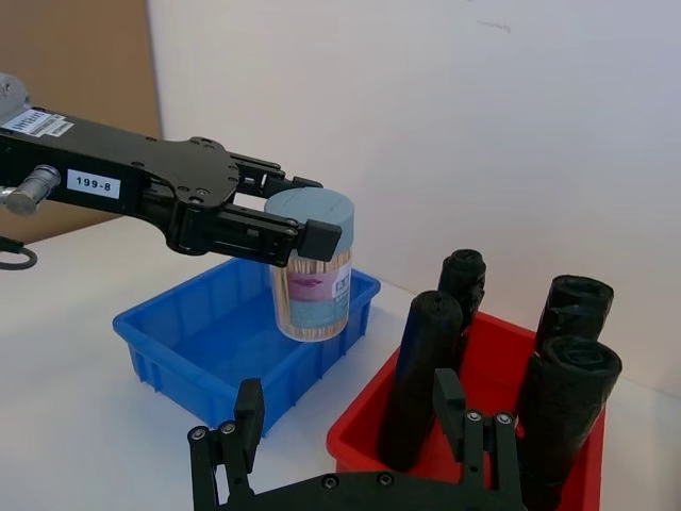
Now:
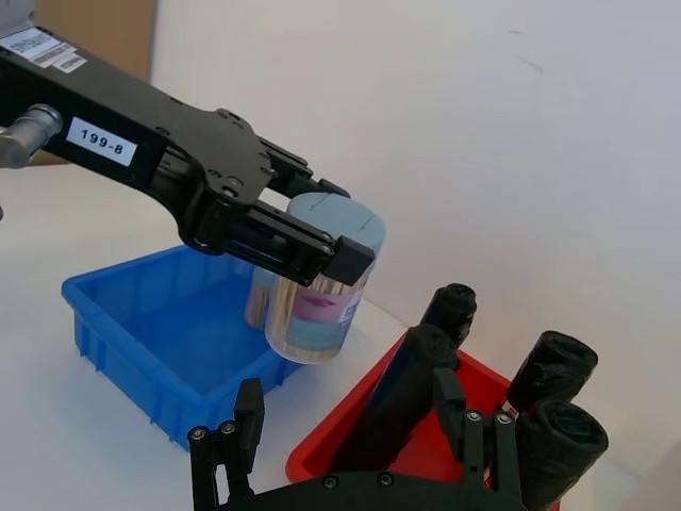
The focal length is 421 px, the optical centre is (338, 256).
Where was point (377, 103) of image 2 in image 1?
[362, 99]
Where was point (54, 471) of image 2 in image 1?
[135, 479]
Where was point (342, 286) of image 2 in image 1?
[324, 264]
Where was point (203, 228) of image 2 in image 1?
[184, 235]
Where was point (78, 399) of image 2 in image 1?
[144, 418]
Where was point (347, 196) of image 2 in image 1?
[319, 186]
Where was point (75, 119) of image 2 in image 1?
[69, 171]
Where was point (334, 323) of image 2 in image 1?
[328, 299]
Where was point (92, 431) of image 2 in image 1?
[160, 443]
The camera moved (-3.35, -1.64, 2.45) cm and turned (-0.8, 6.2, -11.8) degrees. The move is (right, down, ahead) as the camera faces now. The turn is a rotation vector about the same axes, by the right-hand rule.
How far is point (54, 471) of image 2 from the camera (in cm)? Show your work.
In image 1: (135, 479)
Lens distortion: small
Without the rotation = (135, 479) rotated by (0.8, -6.2, 11.8) degrees = (33, 433)
Parallax in y = 433 − 471 = -38 px
Pixels from centre = 433 − 256 = 177 px
Depth = (focal length × move down − pixels from centre × move ahead) ÷ parallax = (421 × (-1.64) − 177 × 2.45) ÷ (-38) = (-690.44 − 433.65) ÷ (-38) = -1124.09 ÷ (-38) = 29.6 cm
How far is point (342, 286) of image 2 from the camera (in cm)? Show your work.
In image 1: (324, 264)
Lens distortion: small
Without the rotation = (324, 264) rotated by (0.8, -6.2, 11.8) degrees = (278, 250)
Parallax in x = 278 − 342 = -64 px
Pixels from centre = 278 − 338 = -60 px
Depth = (focal length × move right − pixels from centre × move ahead) ÷ parallax = (421 × (-3.35) − (-60) × 2.45) ÷ (-64) = (-1410.35 − (-147)) ÷ (-64) = -1263.35 ÷ (-64) = 19.7 cm
